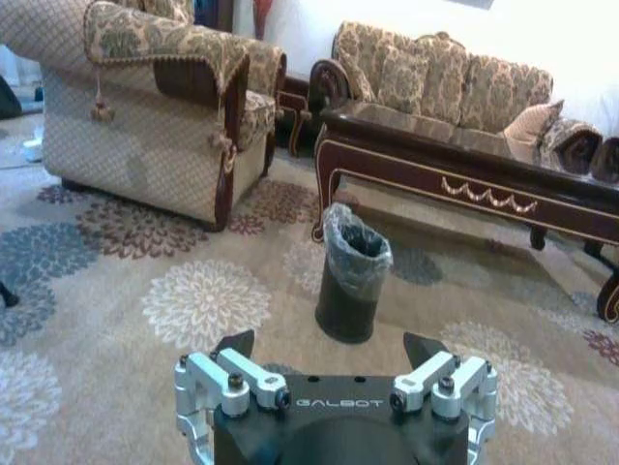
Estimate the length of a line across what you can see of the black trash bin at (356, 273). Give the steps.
Physical size ≈ 21.8 cm
Opposite edges: (323, 271), (384, 276)
Size in the image = √((384 - 323)² + (276 - 271)²) = 61 px
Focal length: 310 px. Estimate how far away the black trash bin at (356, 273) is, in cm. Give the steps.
Distance from the camera = focal length · physical size / size in the image = 310 · 21.8 / 61 = 110.8 cm
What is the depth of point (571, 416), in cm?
106.2
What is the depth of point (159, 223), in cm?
152.7
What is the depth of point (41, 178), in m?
1.64
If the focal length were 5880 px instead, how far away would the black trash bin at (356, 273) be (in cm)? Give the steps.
Distance from the camera = focal length · physical size / size in the image = 5880 · 21.8 / 61 = 2101.4 cm
